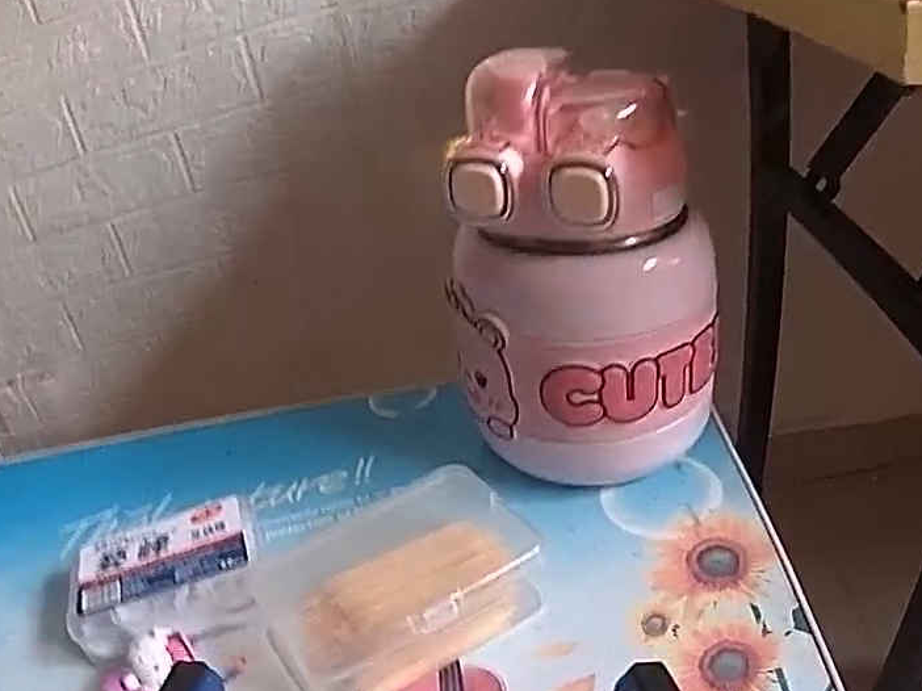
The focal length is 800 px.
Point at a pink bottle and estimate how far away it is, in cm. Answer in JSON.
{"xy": [579, 288], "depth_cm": 26.3}
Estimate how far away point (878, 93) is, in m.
0.502
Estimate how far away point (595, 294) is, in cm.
26.3
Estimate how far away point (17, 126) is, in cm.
71.3
